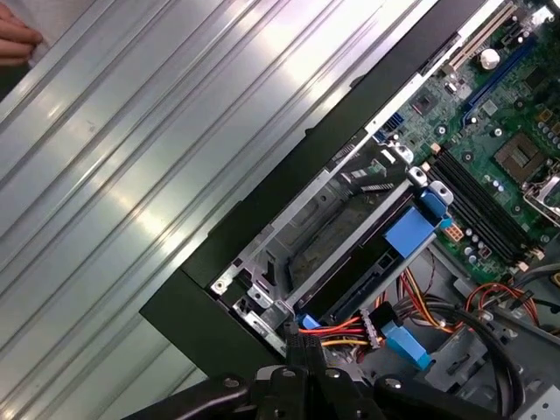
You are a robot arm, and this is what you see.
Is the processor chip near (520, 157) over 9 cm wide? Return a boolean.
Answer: false
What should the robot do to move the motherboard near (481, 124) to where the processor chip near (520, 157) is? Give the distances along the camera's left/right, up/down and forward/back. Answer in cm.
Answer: right: 4.1 / down: 3.4 / forward: 0.1
